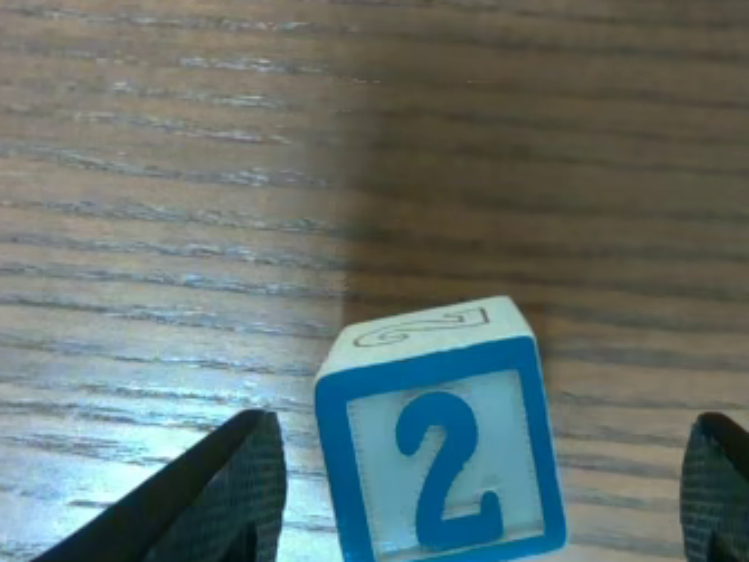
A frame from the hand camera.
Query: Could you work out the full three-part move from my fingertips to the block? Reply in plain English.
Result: Travel 0.4 cm left, 0.9 cm up and 0.4 cm back.
